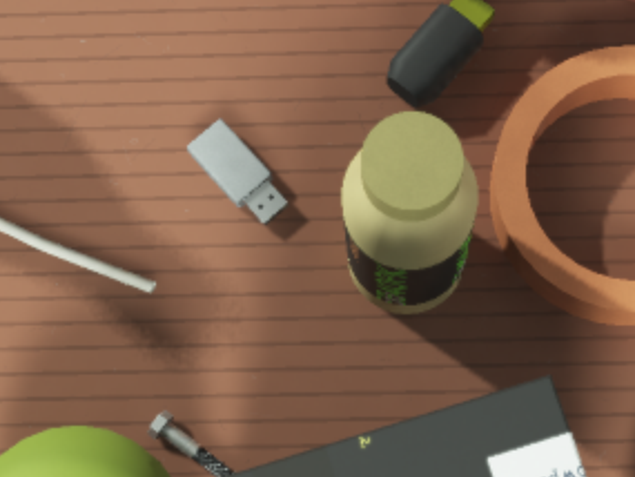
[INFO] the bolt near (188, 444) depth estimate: 512 mm.
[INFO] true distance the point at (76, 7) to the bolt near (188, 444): 177 mm.
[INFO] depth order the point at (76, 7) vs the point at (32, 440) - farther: The point at (76, 7).
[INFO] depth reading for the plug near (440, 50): 534 mm.
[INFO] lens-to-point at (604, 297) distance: 502 mm.
